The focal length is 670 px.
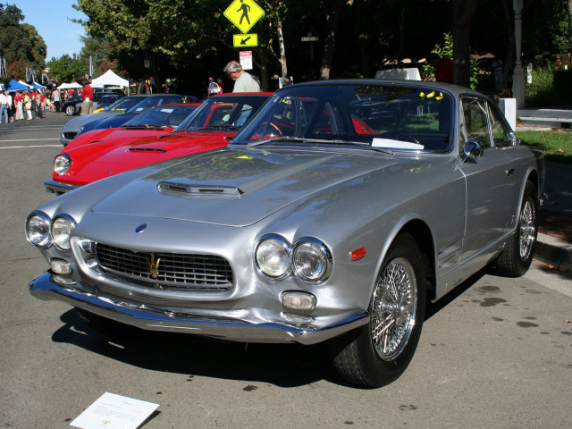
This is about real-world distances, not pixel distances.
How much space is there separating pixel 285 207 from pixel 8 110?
134 feet

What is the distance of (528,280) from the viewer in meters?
5.77

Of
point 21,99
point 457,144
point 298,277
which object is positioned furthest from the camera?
point 21,99

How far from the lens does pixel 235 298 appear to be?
3.16m

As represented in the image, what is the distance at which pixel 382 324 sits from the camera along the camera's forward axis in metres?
3.57

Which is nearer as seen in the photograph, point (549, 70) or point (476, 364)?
point (476, 364)

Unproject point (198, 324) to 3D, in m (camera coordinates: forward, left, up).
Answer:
(3.17, 0.41, -0.52)

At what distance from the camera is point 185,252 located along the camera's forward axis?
322cm

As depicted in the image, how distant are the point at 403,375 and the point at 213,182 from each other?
1525 mm

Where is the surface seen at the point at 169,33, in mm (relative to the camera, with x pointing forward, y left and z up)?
(33344, 5794, 8991)

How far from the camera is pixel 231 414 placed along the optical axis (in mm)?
3307

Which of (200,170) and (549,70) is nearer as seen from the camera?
(200,170)

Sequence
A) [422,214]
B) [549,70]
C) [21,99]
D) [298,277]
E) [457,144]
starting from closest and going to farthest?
1. [298,277]
2. [422,214]
3. [457,144]
4. [549,70]
5. [21,99]

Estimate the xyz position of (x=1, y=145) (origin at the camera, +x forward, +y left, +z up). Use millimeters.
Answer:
(19109, 8105, 1972)

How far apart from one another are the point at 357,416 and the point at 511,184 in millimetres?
2657

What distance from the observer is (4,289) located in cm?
546

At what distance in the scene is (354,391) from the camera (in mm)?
3572

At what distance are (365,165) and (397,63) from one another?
3195 cm

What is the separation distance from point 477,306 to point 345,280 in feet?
7.32

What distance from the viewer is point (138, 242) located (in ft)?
10.9

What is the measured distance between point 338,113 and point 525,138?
9788 mm

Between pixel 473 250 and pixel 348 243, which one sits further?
pixel 473 250

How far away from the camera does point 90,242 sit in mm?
3637
